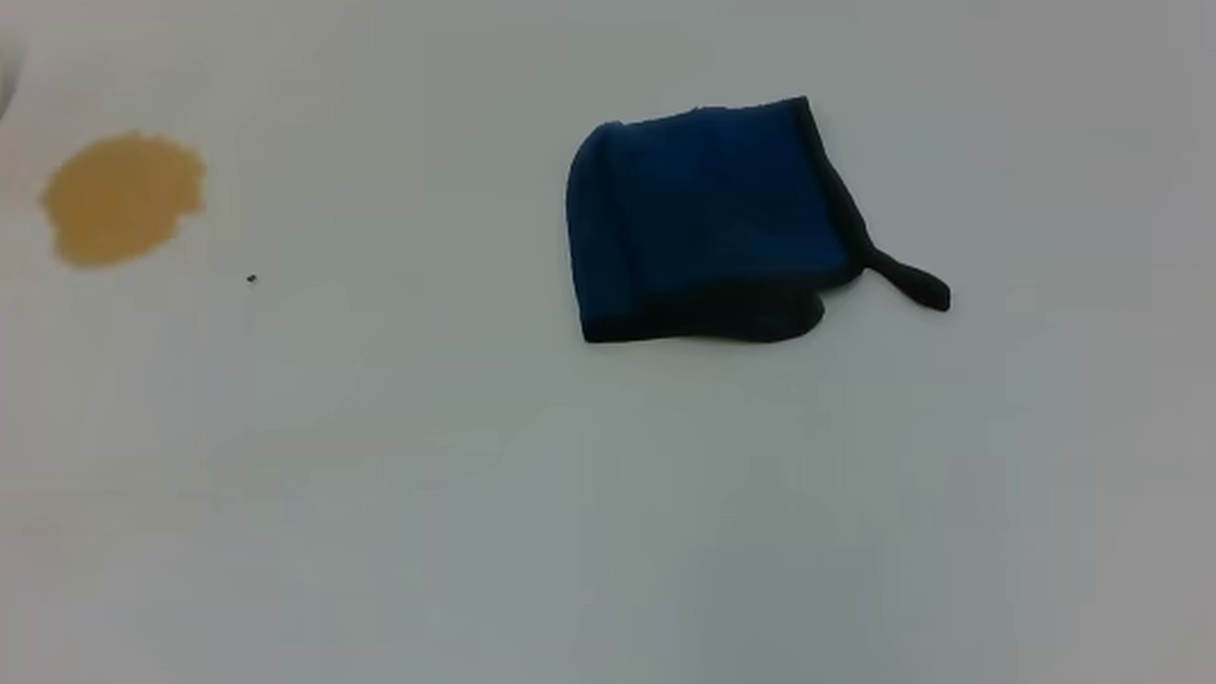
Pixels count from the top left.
Q: Which side of the tea stain, left or right, should a spoon go if it must sit between the tea stain and the blue rag in the picture?
A: right
Q: Which vertical rule-of-thirds line is the tea stain nearer to: right or left?
A: left
